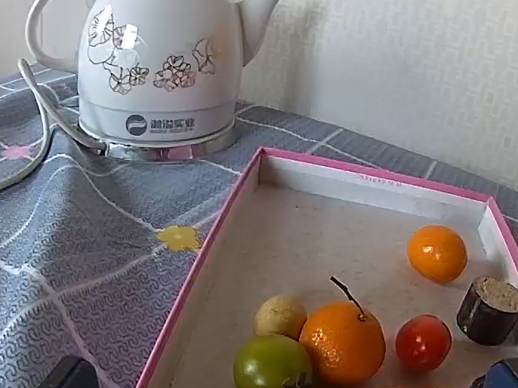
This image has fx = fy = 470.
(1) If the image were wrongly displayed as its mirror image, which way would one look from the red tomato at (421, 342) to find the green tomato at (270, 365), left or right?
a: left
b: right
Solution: b
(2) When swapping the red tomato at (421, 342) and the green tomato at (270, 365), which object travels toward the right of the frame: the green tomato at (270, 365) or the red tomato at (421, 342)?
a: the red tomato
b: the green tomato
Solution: b
